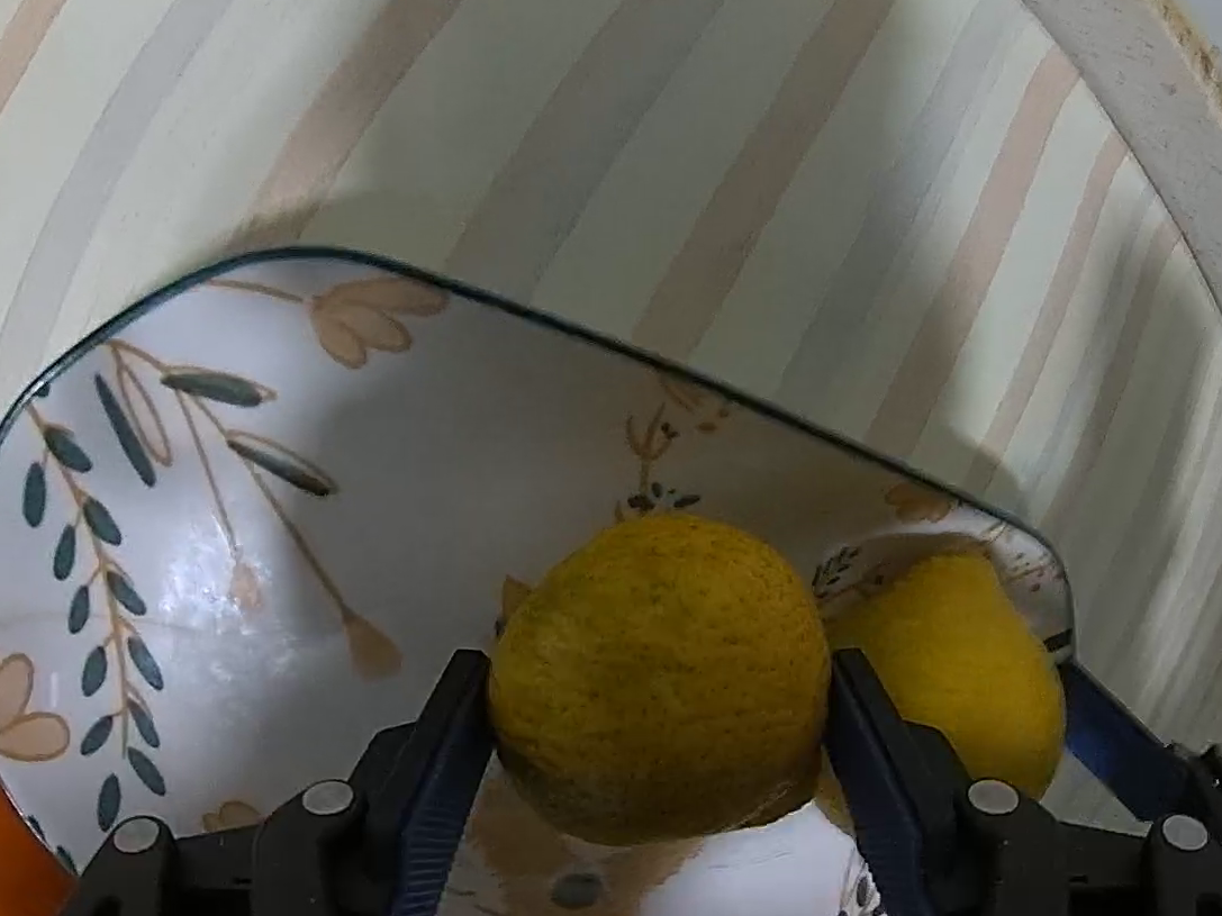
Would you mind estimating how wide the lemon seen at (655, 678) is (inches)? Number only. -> 2
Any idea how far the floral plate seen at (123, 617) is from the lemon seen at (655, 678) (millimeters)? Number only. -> 101
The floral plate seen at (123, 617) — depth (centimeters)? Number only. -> 10
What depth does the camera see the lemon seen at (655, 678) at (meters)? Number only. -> 0.09
